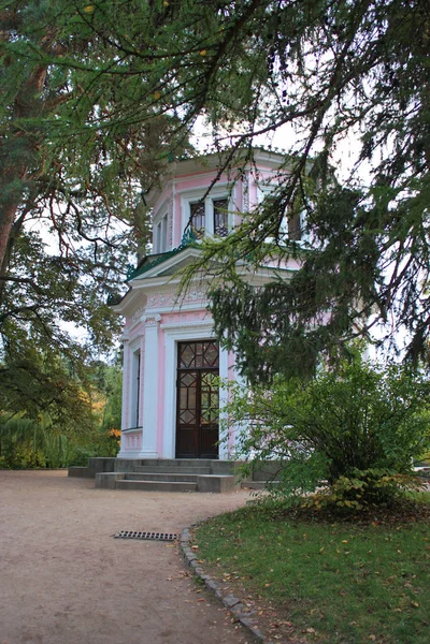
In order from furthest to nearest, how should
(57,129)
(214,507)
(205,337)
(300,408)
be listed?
1. (205,337)
2. (214,507)
3. (300,408)
4. (57,129)

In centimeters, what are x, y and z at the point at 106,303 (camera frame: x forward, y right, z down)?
(1773, -339, -59)

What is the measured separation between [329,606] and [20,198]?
10625 millimetres

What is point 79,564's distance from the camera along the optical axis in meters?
5.70

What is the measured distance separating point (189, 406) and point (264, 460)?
7069 mm

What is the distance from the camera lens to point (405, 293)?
18.9ft

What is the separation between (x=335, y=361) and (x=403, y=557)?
186 centimetres

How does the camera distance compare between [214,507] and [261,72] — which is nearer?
[261,72]

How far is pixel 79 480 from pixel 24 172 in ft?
26.8

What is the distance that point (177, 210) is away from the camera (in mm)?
16297

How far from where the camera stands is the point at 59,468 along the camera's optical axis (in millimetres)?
22625

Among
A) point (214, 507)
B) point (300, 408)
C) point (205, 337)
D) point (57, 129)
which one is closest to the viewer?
point (57, 129)

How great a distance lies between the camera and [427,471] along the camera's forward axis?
11.1 m

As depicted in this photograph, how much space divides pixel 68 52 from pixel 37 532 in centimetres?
565

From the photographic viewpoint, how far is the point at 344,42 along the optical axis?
5047 millimetres

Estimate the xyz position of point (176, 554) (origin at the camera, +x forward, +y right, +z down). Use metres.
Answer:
(6.23, -0.42, 2.57)

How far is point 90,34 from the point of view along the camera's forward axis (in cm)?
395

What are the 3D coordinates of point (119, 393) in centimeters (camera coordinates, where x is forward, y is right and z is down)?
(2683, -451, 339)

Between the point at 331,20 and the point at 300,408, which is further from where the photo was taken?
the point at 300,408

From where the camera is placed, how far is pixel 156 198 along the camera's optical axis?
17906 millimetres

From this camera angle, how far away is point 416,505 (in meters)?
7.73

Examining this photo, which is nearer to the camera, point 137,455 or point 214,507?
point 214,507

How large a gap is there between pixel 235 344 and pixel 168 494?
670 centimetres
